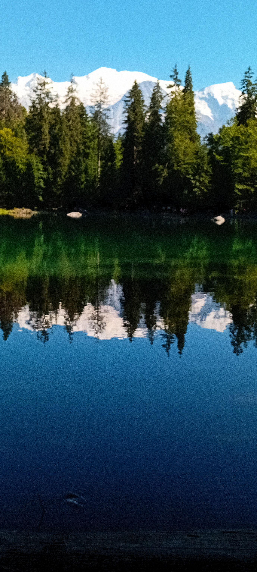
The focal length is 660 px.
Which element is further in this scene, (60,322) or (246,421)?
(60,322)

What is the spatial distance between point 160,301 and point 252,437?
11.5m

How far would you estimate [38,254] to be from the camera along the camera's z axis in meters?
34.7

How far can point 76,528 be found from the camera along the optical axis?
6.02m

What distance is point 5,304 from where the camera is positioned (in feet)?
62.1

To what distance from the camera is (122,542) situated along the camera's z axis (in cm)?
450

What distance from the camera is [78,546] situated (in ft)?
14.4

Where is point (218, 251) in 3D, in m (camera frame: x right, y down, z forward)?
(5.36, -2.08, 39.34)

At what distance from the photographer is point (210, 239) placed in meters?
49.4

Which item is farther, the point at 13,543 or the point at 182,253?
the point at 182,253

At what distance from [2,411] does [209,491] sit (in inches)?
146

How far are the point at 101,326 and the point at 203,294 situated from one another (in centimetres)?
658

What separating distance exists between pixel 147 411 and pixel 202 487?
261 centimetres

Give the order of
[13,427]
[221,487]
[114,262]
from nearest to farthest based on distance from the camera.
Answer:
[221,487], [13,427], [114,262]

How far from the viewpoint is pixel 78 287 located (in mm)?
22952

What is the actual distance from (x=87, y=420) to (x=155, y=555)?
502cm

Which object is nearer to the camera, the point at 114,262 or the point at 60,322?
the point at 60,322

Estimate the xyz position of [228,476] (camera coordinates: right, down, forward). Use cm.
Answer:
(111, 210, 737)

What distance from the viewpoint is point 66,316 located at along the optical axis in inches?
683

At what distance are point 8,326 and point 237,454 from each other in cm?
892

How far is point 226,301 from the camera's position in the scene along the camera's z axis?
67.0 feet

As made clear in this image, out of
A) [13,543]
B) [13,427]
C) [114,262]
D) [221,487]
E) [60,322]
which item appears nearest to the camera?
[13,543]

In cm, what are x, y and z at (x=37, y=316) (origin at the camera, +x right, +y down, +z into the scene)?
(-236, 80, 1705)
